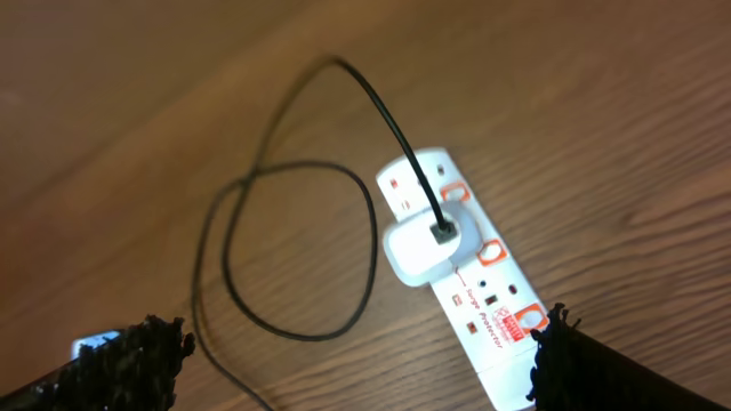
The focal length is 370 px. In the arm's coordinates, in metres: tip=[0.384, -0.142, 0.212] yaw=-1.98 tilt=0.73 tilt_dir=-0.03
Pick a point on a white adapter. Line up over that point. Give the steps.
White adapter: pixel (420, 248)
Going straight down, the gripper lands at: (448, 310)
Error right in the image ≈ -0.014 m
Error up in the image ≈ 0.045 m
Image right, in the arm's axes = (cos(yaw), sin(yaw)) = (cos(-1.98), sin(-1.98)) = (-0.398, -0.917)
Image up, in the arm's axes = (-sin(yaw), cos(yaw)) = (0.917, -0.398)
Move = error right × image right + error up × image up = -0.014 × (-0.398, -0.917) + 0.045 × (0.917, -0.398) = (0.047, -0.005) m
New position = tip + move = (0.384, -0.142) + (0.047, -0.005) = (0.431, -0.147) m
Distance to move = √(0.047² + (-0.005)²) = 0.047 m
Lined up before moving (within 0.02 m)? 0.047 ≥ 0.02, so no
